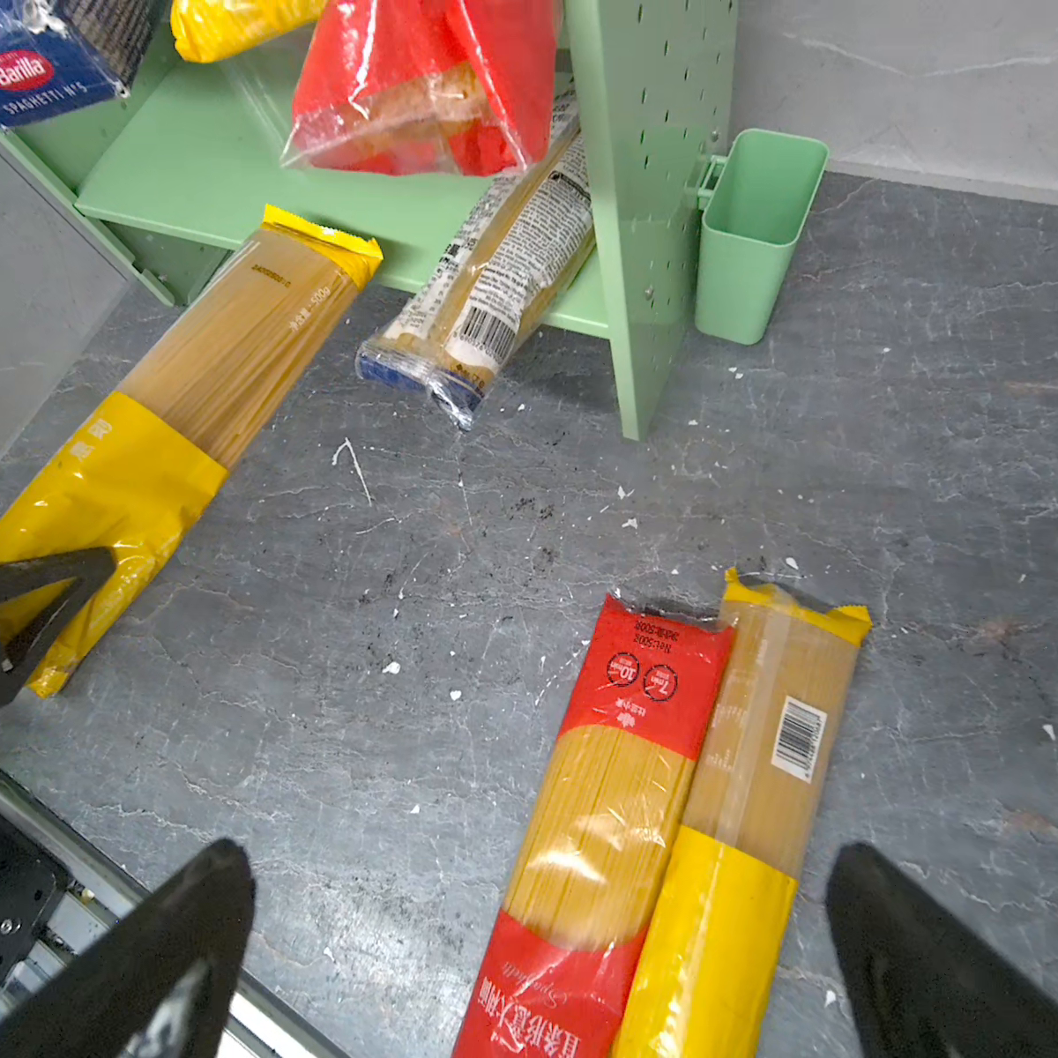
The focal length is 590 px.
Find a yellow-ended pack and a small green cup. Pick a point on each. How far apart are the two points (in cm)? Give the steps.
Yellow-ended pack: at (729, 890), depth ≈ 30.5 cm
Small green cup: at (770, 178), depth ≈ 42.4 cm
Difference across the image ≈ 41.4 cm
Depth difference = 42.4 - 30.5 = 11.9 cm
Straight-line distance = sqrt(difference across the image^2 + depth difference^2) = sqrt(41.4^2 + 11.9^2) = 43.1 cm
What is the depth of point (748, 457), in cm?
43.4
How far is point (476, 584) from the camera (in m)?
0.44
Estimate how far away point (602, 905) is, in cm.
32.0
